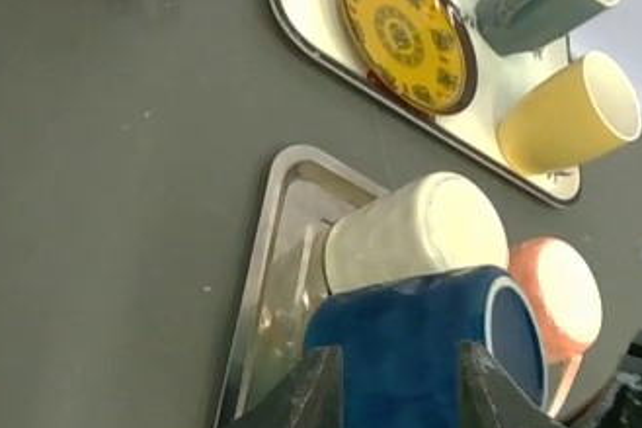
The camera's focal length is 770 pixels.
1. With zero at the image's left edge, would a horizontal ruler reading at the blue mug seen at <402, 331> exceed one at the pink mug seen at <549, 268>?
no
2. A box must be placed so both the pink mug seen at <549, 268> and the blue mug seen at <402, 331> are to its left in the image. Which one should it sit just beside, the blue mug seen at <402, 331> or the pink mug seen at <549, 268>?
the pink mug
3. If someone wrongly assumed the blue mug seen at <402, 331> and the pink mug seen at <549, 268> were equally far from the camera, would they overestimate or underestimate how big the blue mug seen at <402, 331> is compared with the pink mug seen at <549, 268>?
overestimate
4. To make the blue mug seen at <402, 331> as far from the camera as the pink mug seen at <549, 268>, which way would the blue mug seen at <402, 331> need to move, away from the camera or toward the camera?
away from the camera
